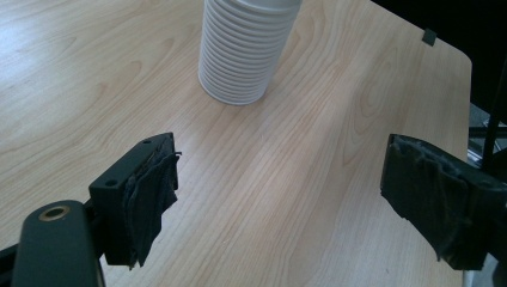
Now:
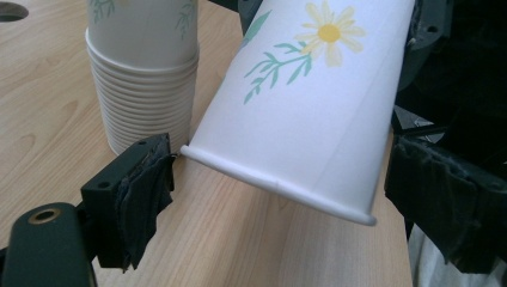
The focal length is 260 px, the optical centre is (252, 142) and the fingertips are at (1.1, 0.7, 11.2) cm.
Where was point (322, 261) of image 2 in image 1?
[377, 217]
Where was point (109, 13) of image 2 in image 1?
out of view
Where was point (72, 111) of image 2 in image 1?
[169, 47]
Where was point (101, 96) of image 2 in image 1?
[205, 27]
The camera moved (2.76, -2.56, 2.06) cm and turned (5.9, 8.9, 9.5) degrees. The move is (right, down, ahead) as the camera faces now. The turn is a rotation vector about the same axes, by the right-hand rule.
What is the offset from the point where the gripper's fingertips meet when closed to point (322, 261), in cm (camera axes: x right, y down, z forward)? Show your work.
Same point in image 1: (377, 217)
Lens distortion: small
Without the rotation = (377, 217) rotated by (-5.9, -8.9, -9.5) degrees = (346, 223)
Parallax in y = 223 - 261 = -38 px
Pixels from centre = 223 - 142 = 81 px
Depth = (focal length * move down - pixels from centre * move ahead) / parallax = (260 * (-2.56) - 81 * 2.06) / (-38) = (-665.6 - 166.86) / (-38) = -832.46 / (-38) = 21.9 cm
Right of the camera = (x - centre x) * depth / focal length = (322 - 252) * 21.9 / 260 = 5.9 cm
Down from the camera = (y - centre y) * depth / focal length = (261 - 142) * 21.9 / 260 = 10.0 cm
From the fingertips = (right, down, depth) - fingertips = (5.9, 10.0, 21.9) - (1.1, 0.7, 11.2) = (4.8, 9.3, 10.7) cm
Between the fingers? no
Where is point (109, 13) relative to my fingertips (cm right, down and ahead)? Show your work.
Same point in image 1: out of view, so can't triangulate
Depth by eye ≈ 13.5 cm
Right of the camera = (x - centre x) * depth / focal length = (109 - 252) * 13.5 / 260 = -7.4 cm
Down from the camera = (y - centre y) * depth / focal length = (13 - 142) * 13.5 / 260 = -6.7 cm
From the fingertips = (right, down, depth) - fingertips = (-7.4, -6.7, 13.5) - (1.1, 0.7, 11.2) = (-8.5, -7.4, 2.3) cm
Between the fingers? no
